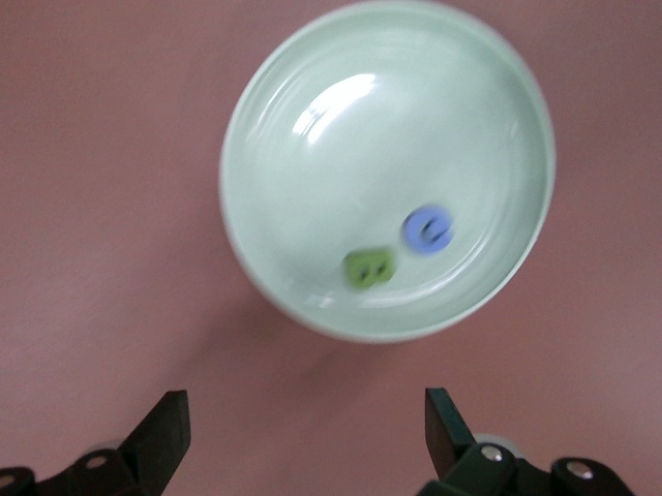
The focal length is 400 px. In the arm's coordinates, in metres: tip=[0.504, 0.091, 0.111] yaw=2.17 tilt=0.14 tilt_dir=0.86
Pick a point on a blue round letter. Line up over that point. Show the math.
Blue round letter: pixel (427, 227)
Where the gripper would land: (309, 307)
Offset right in the picture ≈ 0.078 m
Offset up in the picture ≈ 0.047 m
Picture right, in the arm's axes = (cos(yaw), sin(yaw)) = (cos(2.17), sin(2.17)) = (-0.564, 0.826)
Picture up, in the arm's axes = (-sin(yaw), cos(yaw)) = (-0.826, -0.564)
Move = offset right × picture right + offset up × picture up = 0.078 × (-0.564, 0.826) + 0.047 × (-0.826, -0.564) = (-0.083, 0.038) m
Target = tip + move = (0.504, 0.091) + (-0.083, 0.038) = (0.421, 0.129) m
Length of the move = √((-0.083)² + 0.038²) = 0.091 m
Lined up before the move (within 0.02 m)? 0.091 ≥ 0.02, so no
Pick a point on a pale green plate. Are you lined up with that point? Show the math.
Pale green plate: pixel (268, 124)
Where the gripper would land: (309, 307)
Offset right in the picture ≈ -0.022 m
Offset up in the picture ≈ 0.112 m
Picture right, in the arm's axes = (cos(yaw), sin(yaw)) = (cos(2.17), sin(2.17)) = (-0.564, 0.826)
Picture up, in the arm's axes = (-sin(yaw), cos(yaw)) = (-0.826, -0.564)
Move = offset right × picture right + offset up × picture up = -0.022 × (-0.564, 0.826) + 0.112 × (-0.826, -0.564) = (-0.080, -0.081) m
Target = tip + move = (0.504, 0.091) + (-0.080, -0.081) = (0.424, 0.010) m
Length of the move = √((-0.080)² + (-0.081)²) = 0.114 m
Lined up (within 0.02 m)? 0.114 ≥ 0.02, so no
